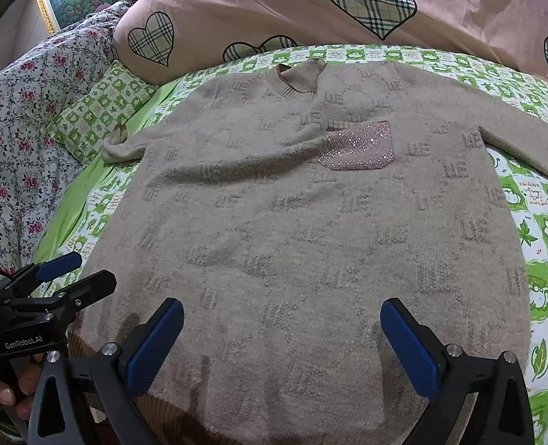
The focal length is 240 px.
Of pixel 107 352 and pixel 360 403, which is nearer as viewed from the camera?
pixel 107 352

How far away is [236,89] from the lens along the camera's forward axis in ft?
1.221

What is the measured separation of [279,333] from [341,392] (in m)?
0.056

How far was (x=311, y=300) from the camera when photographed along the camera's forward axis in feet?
0.490

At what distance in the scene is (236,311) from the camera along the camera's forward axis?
0.538 ft

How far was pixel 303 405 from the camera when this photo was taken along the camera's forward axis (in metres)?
0.107

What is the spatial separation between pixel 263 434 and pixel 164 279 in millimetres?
160

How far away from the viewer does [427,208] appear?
162 mm

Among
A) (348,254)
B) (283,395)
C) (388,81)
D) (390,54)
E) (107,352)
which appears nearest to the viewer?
(107,352)

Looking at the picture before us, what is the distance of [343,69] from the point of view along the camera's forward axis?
31.4 cm

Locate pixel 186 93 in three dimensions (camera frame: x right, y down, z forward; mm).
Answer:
(-220, -327, 504)

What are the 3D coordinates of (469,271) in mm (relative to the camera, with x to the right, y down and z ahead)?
(124, 30, 110)

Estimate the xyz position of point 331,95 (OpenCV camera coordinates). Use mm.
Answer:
(76, -171, 280)

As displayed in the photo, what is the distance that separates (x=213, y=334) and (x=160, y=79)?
2.591ft

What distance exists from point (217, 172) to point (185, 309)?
0.522 ft

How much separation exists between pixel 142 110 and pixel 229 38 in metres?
0.341

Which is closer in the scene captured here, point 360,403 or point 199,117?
point 360,403

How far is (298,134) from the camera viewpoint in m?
0.264

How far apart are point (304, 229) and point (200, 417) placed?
0.171 m

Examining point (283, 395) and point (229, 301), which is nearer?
point (283, 395)

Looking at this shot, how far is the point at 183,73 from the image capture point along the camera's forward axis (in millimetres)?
580

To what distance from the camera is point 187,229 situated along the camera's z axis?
0.235 m

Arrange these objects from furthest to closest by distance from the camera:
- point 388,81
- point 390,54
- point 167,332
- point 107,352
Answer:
point 390,54
point 388,81
point 167,332
point 107,352
